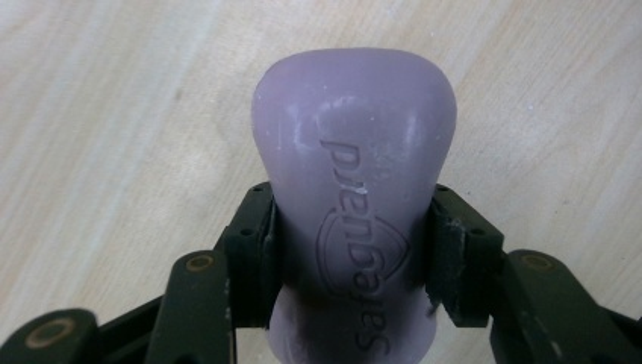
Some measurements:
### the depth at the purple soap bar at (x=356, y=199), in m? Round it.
0.08 meters

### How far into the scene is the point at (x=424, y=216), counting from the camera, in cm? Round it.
8 centimeters

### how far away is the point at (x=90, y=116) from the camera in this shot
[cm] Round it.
11 centimeters

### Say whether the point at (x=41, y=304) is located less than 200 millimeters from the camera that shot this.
yes

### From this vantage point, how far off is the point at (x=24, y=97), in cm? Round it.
11 centimeters

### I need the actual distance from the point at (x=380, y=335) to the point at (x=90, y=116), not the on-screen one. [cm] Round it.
12 centimeters

